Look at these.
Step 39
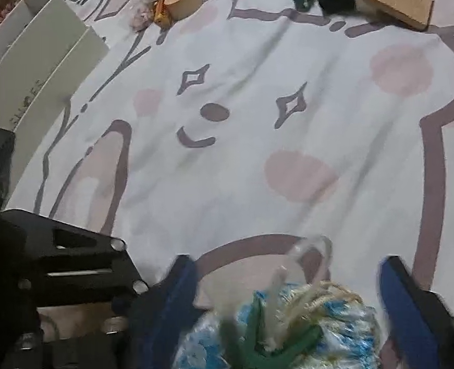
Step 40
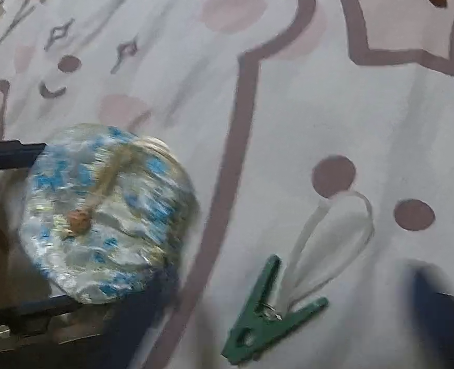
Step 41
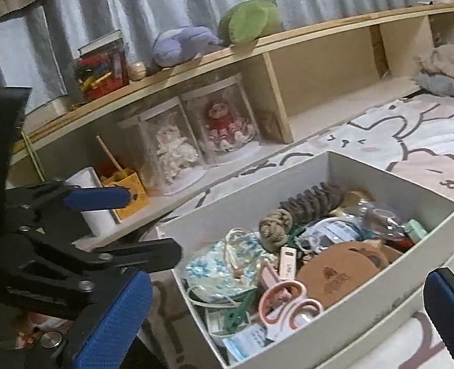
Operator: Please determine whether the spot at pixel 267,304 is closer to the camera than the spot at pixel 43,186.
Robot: no
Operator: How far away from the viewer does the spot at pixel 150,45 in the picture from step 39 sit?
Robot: 336 mm
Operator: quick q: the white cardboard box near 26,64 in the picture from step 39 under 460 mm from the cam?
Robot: yes
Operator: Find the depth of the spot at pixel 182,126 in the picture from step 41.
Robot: 827 mm
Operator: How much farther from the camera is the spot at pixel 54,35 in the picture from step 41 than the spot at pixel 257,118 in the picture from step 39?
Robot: 608 mm
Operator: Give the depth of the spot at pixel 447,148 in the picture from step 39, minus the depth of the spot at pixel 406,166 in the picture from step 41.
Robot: -464 mm
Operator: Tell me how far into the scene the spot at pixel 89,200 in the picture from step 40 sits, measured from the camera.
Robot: 158 mm
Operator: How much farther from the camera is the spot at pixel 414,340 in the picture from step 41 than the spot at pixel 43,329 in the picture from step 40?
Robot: 143 mm
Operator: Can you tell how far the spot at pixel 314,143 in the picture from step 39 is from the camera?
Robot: 181 mm
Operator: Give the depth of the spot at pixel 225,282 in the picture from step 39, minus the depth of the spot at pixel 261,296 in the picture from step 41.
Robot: -181 mm
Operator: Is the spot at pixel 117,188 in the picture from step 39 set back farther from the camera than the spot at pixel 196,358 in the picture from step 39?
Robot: yes
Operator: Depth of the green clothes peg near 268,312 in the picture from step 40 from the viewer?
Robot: 134 mm
